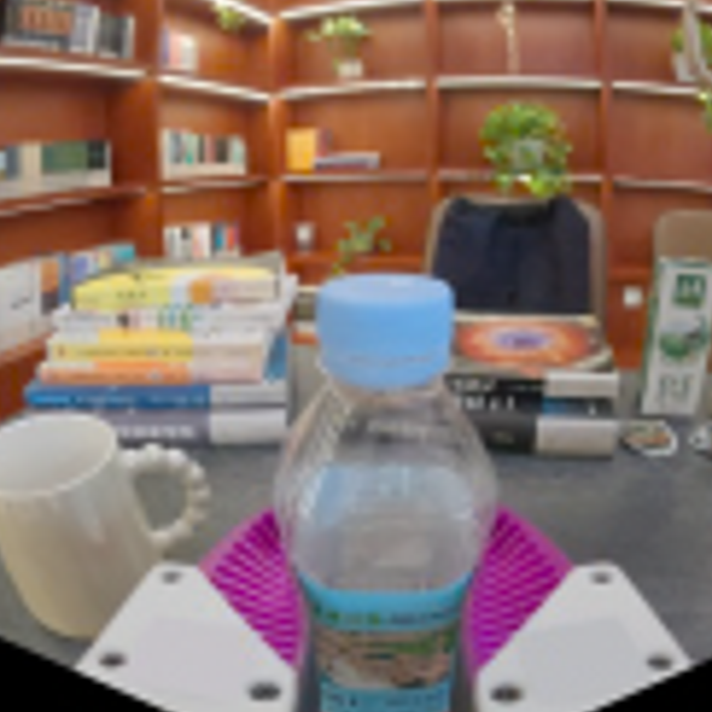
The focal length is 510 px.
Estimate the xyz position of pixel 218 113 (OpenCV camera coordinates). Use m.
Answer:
(-0.690, -1.163, 2.234)

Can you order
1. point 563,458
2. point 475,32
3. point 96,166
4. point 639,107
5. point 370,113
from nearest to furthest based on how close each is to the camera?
point 563,458, point 96,166, point 639,107, point 475,32, point 370,113

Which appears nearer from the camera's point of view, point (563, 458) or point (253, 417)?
point (563, 458)

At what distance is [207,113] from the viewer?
2161 mm

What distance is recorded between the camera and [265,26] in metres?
2.226

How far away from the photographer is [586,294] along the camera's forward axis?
86.5 centimetres

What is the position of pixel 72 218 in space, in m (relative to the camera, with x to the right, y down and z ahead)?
(-1.003, -0.446, 1.545)

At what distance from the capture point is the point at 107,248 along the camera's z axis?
1629 mm

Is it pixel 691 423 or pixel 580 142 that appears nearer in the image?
pixel 691 423

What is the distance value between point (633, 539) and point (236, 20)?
7.840ft

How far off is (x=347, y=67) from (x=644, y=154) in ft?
4.799

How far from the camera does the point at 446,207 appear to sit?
39.64 inches

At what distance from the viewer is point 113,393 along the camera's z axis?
0.386 m

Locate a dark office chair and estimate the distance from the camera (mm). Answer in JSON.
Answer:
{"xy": [510, 253], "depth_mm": 951}

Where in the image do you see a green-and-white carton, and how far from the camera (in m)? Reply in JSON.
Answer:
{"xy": [679, 347], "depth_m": 0.358}

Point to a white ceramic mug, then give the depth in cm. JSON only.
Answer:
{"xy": [67, 522], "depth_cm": 17.7}

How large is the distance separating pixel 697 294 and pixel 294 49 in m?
2.553

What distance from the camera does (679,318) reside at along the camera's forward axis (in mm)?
351

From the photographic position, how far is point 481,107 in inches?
82.92

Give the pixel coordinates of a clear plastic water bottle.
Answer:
(388, 516)

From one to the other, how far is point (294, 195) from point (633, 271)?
172.5 cm

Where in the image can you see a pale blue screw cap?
(388,329)
